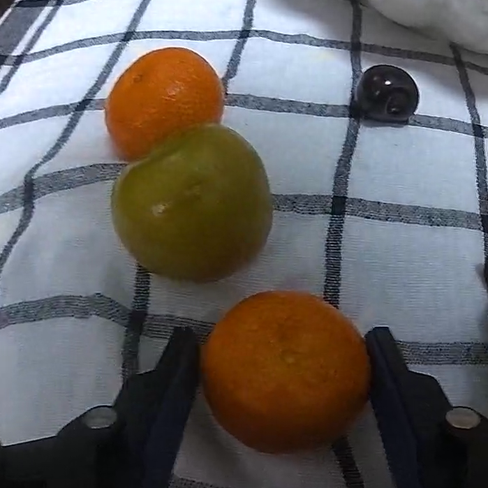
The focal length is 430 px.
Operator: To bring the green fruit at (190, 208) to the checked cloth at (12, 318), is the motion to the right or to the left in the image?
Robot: left
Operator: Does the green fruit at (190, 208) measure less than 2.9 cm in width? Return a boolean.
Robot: false
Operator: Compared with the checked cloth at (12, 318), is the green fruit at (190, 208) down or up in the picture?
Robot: up
